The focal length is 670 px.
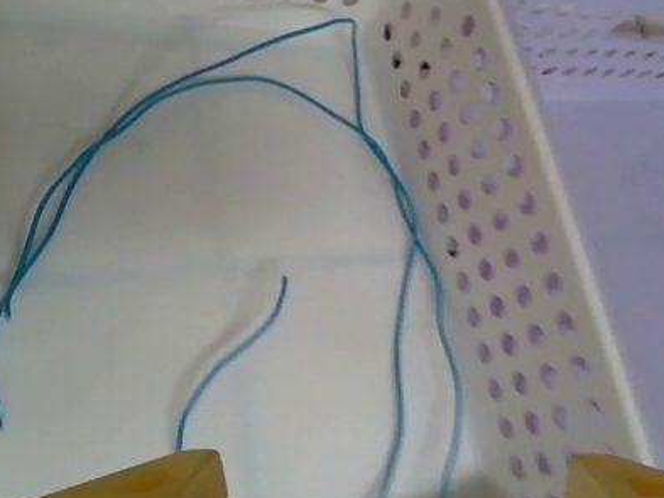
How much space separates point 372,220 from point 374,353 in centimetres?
5.7

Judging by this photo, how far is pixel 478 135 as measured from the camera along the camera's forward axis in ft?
0.825

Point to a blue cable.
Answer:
[413,264]

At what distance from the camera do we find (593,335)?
0.697 ft

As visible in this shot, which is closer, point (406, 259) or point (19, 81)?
point (19, 81)

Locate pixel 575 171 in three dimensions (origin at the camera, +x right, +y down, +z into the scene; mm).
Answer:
(130, -41, 346)

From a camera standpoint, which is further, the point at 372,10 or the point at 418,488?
the point at 372,10

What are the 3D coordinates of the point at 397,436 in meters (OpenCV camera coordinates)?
(0.026, 0.072, 0.256)

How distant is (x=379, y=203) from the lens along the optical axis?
28.9 centimetres

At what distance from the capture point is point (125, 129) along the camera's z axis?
25.7cm

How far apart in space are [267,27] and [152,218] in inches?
3.89

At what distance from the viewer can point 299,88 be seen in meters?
0.292

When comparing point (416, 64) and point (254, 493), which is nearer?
point (254, 493)

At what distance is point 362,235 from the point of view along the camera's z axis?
281mm

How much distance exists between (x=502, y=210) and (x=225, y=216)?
0.105m

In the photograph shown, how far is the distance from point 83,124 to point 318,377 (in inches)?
5.02

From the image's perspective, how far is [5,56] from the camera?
248 millimetres

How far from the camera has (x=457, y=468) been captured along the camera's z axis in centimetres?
26.2
